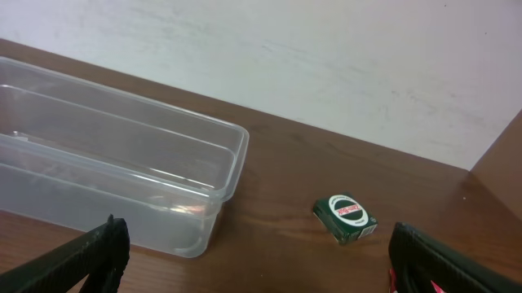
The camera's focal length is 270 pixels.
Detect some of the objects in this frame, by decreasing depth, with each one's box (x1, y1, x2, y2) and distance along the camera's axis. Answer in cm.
green box: [312, 193, 378, 245]; 34.4 cm
clear plastic bin: [0, 58, 249, 257]; 30.7 cm

